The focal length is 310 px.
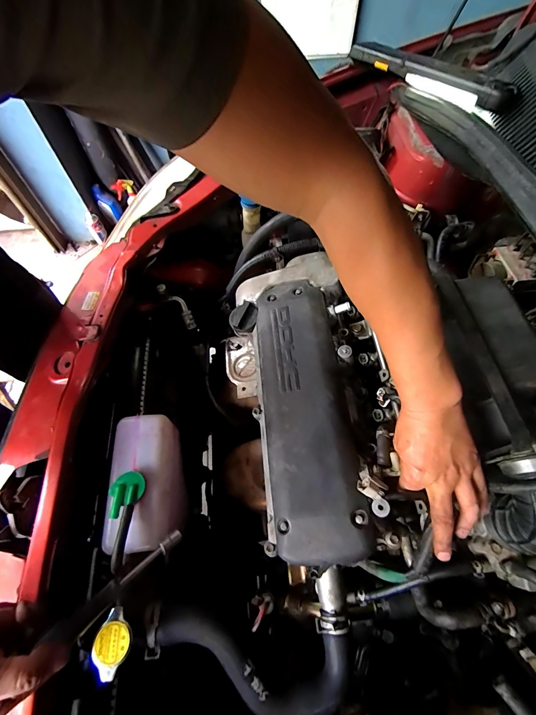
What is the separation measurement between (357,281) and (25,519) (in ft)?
1.637

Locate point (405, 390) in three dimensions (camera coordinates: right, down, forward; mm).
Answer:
(146, 35, 331)

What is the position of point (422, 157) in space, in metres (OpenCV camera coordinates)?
(0.278, -0.361, 0.566)

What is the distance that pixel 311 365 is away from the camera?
17.73 inches

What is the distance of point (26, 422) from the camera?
0.461 metres

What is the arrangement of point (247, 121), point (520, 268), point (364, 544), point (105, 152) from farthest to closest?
point (105, 152) > point (520, 268) > point (364, 544) > point (247, 121)

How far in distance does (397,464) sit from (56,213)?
5.864ft

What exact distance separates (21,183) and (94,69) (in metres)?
1.620

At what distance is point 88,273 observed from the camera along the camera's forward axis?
615mm

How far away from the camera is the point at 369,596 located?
0.450m

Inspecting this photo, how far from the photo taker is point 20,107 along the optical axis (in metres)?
1.087

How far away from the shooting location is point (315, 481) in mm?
375

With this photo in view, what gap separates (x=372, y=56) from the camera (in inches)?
20.92

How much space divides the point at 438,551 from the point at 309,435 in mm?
186

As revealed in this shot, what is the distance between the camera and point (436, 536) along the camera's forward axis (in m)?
0.342

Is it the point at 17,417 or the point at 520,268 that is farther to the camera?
the point at 520,268

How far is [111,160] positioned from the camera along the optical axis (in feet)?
4.679

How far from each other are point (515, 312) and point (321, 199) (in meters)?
0.311

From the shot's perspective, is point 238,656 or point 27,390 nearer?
point 238,656

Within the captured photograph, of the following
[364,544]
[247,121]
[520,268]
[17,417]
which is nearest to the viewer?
[247,121]

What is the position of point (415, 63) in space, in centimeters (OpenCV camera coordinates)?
(23.0, -45.8, 48.7)

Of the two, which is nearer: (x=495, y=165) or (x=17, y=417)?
(x=495, y=165)

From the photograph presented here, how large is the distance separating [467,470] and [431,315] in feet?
0.617
